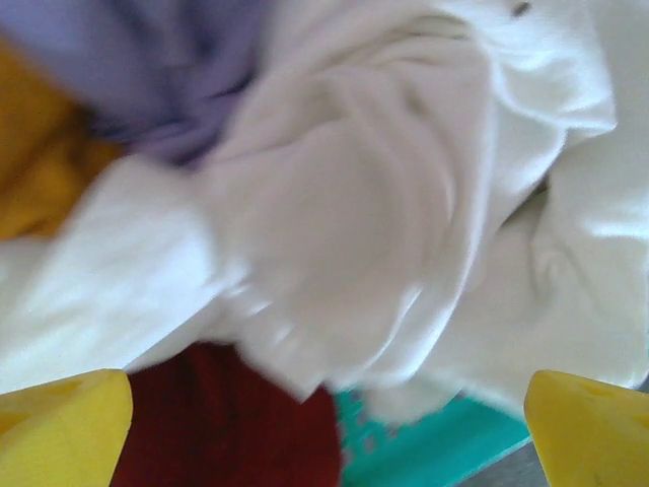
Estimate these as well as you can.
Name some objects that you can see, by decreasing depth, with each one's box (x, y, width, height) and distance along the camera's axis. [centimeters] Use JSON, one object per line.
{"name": "dark red cloth", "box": [112, 344, 229, 143], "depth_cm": 18.7}
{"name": "teal plastic basket", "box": [337, 392, 192, 95], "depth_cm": 14.9}
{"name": "orange cloth", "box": [0, 45, 119, 194], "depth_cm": 13.6}
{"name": "purple cloth", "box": [0, 0, 273, 164], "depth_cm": 11.1}
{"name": "white cloth", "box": [0, 0, 649, 421], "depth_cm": 10.8}

